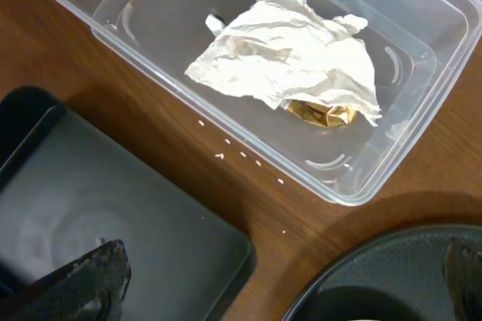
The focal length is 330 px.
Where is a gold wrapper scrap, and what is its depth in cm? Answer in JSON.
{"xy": [327, 116], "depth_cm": 30.3}
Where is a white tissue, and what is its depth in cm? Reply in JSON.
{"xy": [285, 55], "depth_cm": 29.5}
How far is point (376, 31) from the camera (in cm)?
34.6
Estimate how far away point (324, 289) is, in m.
0.310
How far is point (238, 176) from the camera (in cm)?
32.6
